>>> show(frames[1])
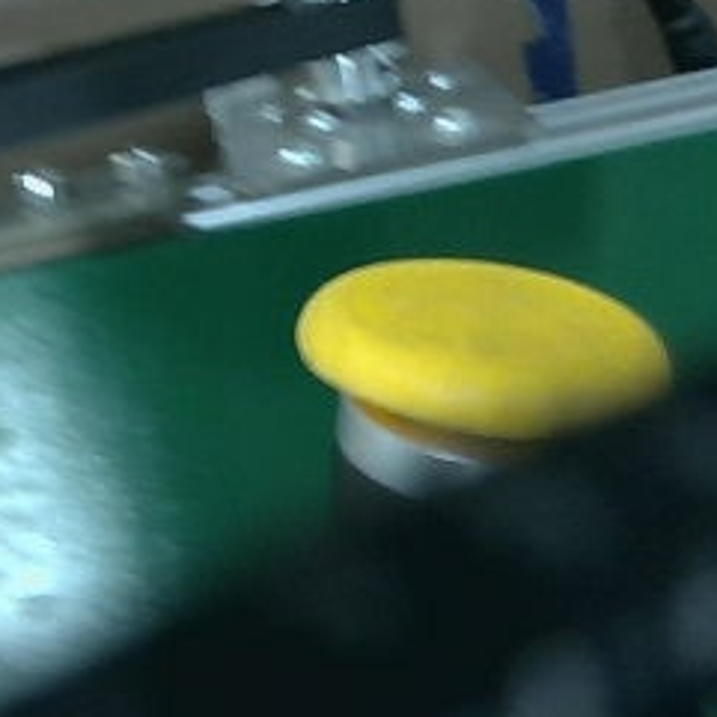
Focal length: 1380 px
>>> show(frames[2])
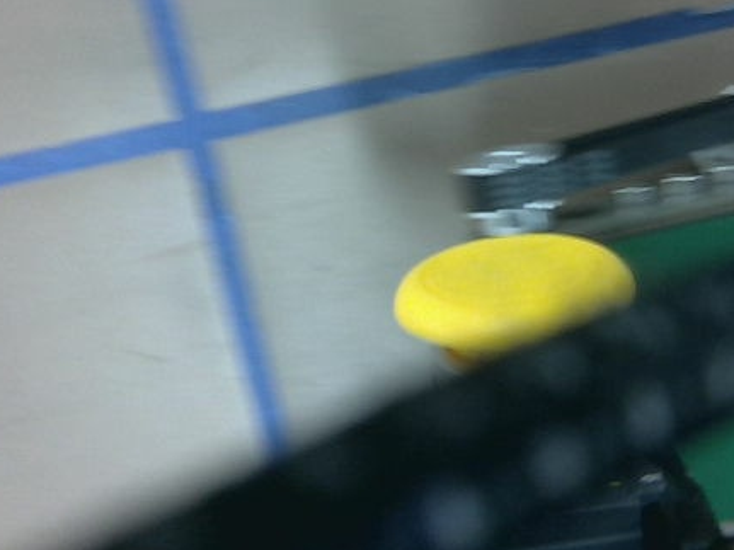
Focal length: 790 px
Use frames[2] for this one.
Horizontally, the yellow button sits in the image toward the right.
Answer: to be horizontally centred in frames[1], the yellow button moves left.
